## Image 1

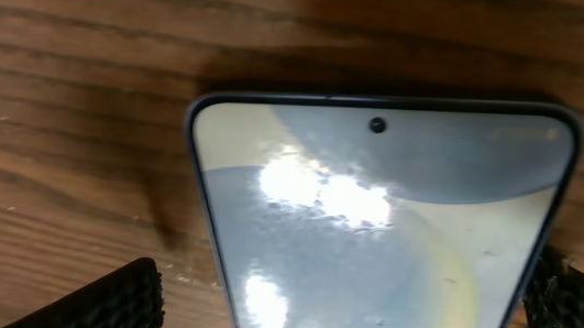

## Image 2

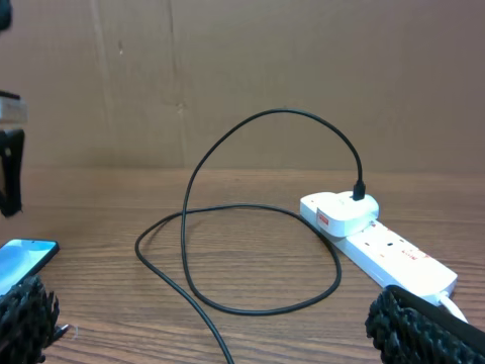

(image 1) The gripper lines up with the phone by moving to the right.
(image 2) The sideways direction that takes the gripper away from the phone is right.
